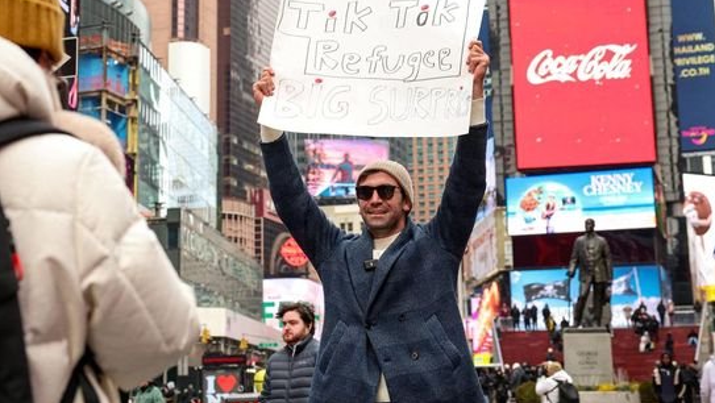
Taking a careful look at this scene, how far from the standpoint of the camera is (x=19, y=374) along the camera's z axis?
6.32 feet

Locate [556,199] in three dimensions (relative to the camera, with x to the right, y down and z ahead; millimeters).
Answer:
(11719, -116, 64237)

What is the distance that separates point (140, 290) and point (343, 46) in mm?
3132

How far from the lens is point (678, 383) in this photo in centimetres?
1864

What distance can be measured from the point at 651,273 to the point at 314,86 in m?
61.6

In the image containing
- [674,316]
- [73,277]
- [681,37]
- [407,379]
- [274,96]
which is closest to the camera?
[73,277]

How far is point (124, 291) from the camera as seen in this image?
6.75 ft

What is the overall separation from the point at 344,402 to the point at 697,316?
2147 inches

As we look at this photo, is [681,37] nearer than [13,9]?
No

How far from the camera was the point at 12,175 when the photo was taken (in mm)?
2016

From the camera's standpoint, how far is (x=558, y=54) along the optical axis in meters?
62.8

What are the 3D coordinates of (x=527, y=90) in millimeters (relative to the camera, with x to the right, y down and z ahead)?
(9783, -6408, 62739)

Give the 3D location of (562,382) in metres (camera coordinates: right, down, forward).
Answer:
(2.66, 2.35, 14.14)

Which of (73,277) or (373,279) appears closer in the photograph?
(73,277)

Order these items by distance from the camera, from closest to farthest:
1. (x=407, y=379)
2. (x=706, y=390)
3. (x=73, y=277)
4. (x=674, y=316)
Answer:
(x=73, y=277)
(x=407, y=379)
(x=706, y=390)
(x=674, y=316)

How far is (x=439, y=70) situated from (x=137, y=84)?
74.6 meters

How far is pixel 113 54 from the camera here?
74.9 metres

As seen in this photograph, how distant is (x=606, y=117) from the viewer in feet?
205

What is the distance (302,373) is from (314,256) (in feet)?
11.9

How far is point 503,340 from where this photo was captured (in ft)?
173

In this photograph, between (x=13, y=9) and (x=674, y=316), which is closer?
(x=13, y=9)

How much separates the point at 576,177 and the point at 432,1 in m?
59.9

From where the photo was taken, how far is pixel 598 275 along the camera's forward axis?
21167 millimetres
